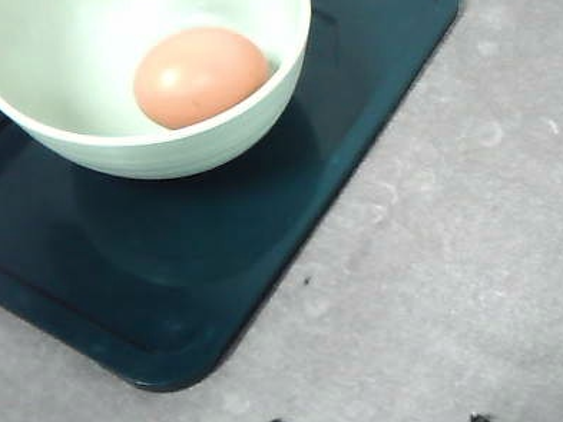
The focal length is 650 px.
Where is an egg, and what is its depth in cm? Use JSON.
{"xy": [202, 70], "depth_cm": 27.0}
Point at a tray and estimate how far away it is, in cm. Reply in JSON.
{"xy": [149, 275], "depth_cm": 27.4}
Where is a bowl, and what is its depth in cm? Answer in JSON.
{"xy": [66, 22], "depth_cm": 28.7}
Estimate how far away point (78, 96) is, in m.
0.289
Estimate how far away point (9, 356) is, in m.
0.259
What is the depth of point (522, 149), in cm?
31.1
